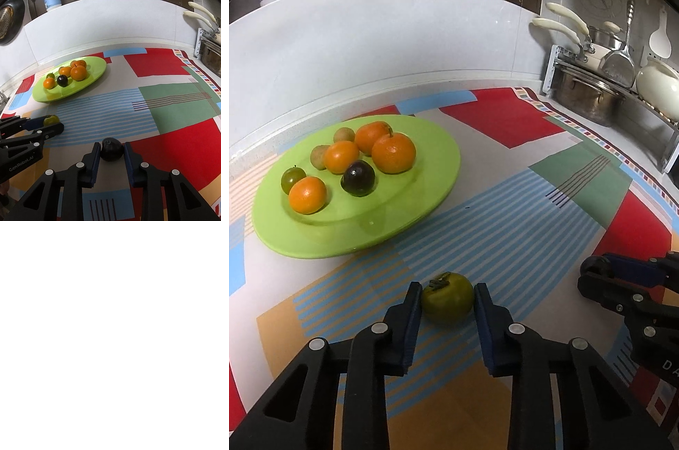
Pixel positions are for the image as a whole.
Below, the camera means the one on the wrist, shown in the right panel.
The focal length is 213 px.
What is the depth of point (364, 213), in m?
0.157
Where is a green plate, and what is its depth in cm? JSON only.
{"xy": [415, 193], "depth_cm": 16.4}
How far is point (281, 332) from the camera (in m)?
0.100
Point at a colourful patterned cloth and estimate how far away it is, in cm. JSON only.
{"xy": [519, 225], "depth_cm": 16.5}
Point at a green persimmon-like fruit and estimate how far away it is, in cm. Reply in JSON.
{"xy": [448, 297], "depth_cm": 10.3}
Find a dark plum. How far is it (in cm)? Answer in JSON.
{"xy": [358, 178], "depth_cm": 15.4}
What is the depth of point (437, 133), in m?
0.215
